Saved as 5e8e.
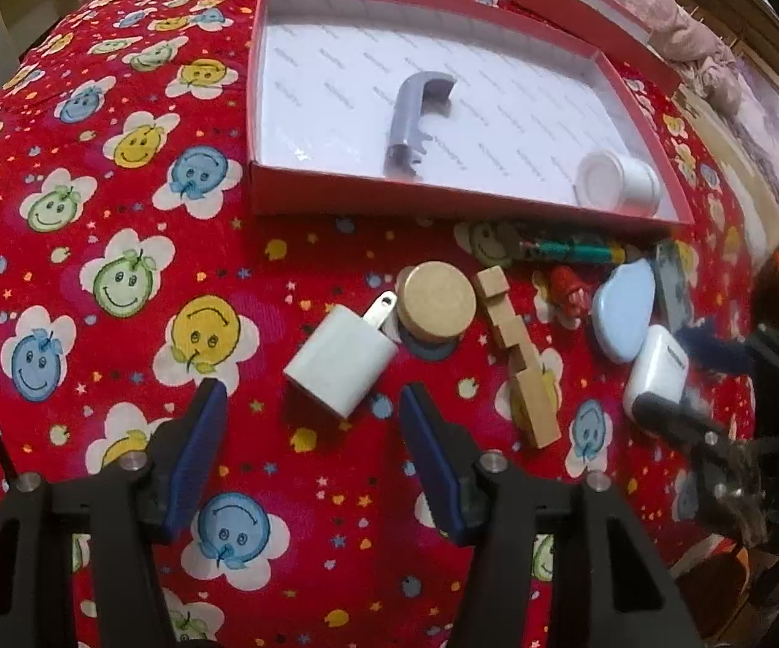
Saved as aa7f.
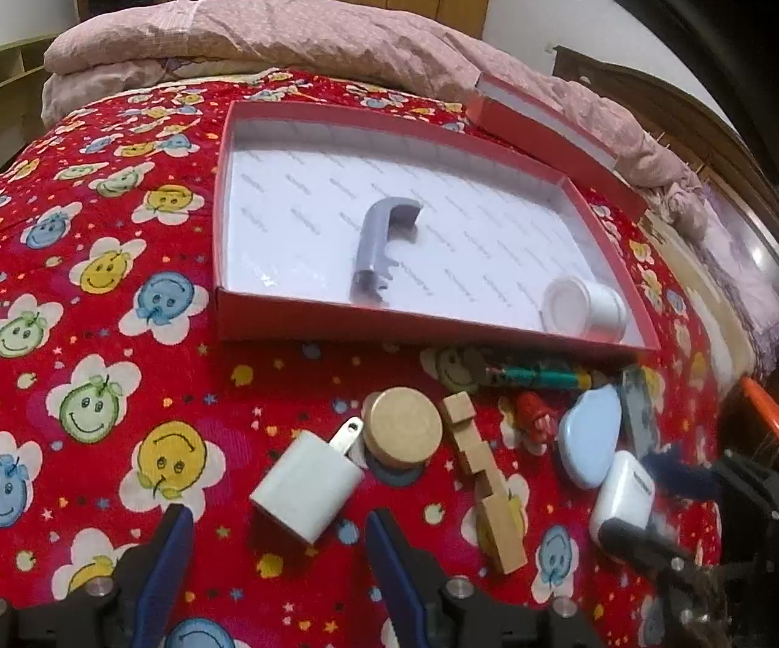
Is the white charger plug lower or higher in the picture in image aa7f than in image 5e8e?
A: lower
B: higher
A
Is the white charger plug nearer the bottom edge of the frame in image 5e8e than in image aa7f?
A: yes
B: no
B
